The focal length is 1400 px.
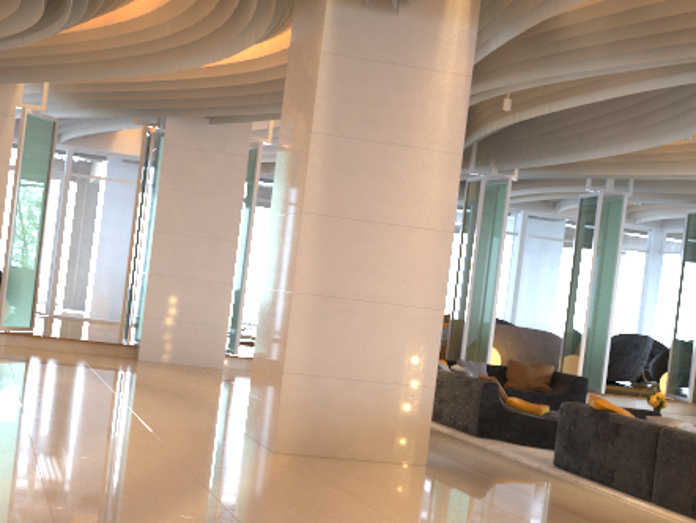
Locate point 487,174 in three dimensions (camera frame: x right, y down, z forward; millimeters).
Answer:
(2181, -1363, 21880)

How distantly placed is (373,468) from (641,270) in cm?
2094

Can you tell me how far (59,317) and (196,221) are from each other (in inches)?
313

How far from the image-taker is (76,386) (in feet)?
47.9

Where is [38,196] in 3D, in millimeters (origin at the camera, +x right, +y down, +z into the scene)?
(-4548, -956, 20607)

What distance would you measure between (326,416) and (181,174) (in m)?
9.89

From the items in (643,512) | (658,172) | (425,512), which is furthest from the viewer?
(658,172)

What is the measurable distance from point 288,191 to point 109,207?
54.8 feet

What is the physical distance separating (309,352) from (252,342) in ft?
47.5

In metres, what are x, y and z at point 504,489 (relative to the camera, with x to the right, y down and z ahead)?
(1.15, 1.67, 10.21)

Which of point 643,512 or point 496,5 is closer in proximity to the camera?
point 643,512

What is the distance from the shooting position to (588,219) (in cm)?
2264

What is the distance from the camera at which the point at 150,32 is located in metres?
15.1

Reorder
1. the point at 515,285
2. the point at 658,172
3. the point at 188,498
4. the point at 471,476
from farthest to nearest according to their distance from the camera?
1. the point at 515,285
2. the point at 658,172
3. the point at 471,476
4. the point at 188,498

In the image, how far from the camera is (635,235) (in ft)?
99.8

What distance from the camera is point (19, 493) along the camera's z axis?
7.56 m

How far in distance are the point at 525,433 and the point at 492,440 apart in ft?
1.32

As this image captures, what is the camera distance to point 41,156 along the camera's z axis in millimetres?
20585

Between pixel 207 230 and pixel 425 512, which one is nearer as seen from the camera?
pixel 425 512

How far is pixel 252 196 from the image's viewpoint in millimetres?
20774

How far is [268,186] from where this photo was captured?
28.4 meters

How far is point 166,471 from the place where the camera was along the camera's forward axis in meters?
9.06

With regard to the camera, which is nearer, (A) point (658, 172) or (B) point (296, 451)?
(B) point (296, 451)
